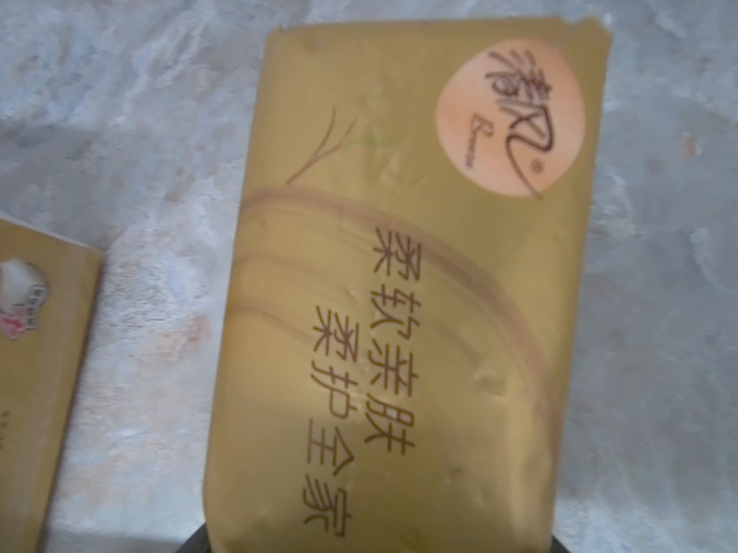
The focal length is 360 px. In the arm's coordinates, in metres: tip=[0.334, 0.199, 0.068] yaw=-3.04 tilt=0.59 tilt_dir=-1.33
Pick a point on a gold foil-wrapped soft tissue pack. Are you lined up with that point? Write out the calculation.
Gold foil-wrapped soft tissue pack: pixel (362, 131)
Where the gripper would land: (384, 474)
Error right in the image ≈ 0.000 m
Error up in the image ≈ 0.082 m
Image right, in the arm's axes = (cos(yaw), sin(yaw)) = (cos(-3.04), sin(-3.04)) = (-0.995, -0.101)
Image up, in the arm's axes = (-sin(yaw), cos(yaw)) = (0.101, -0.995)
Move = error right · image right + error up · image up = 0.000 · (-0.995, -0.101) + 0.082 · (0.101, -0.995) = (0.008, -0.082) m
Goal = tip + move = (0.334, 0.199) + (0.008, -0.082) = (0.342, 0.117) m
Distance to move = √(0.008² + (-0.082)²) = 0.082 m
Lined up (within 0.02 m)? 0.082 ≥ 0.02, so no
